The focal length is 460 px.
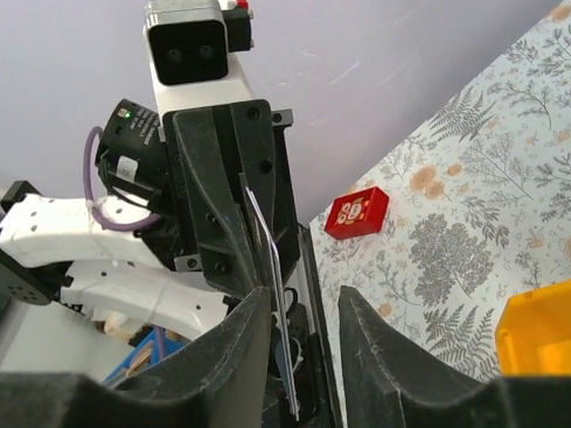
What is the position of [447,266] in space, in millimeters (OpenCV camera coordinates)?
(199, 65, 550)

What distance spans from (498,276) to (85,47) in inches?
25.09

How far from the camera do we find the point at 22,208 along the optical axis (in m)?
0.487

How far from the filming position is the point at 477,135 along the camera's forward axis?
64.0 cm

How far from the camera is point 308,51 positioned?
0.719 m

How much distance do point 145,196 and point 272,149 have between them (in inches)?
6.13

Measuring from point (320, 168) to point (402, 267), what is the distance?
0.294m

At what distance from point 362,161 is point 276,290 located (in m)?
0.659

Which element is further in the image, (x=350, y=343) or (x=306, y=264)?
(x=306, y=264)

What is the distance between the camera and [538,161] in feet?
1.741

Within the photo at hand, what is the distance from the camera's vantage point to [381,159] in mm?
840

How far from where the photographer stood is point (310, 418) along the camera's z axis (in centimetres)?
58.8

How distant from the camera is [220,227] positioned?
25.6cm

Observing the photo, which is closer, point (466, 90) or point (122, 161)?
point (122, 161)

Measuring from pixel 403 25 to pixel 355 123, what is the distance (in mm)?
171

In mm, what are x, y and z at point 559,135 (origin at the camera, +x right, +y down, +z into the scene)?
(325, -93, 527)

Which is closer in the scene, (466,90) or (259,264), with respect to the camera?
(259,264)

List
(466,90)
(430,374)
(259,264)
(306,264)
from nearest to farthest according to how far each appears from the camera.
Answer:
(430,374) < (259,264) < (466,90) < (306,264)

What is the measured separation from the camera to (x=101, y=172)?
1.126 ft

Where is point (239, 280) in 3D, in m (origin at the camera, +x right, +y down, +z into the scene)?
(-0.024, 0.036, 0.249)

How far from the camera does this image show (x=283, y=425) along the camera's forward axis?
0.620 m

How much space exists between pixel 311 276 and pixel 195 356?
683 mm

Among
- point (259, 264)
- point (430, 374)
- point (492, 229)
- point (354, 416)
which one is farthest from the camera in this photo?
point (492, 229)
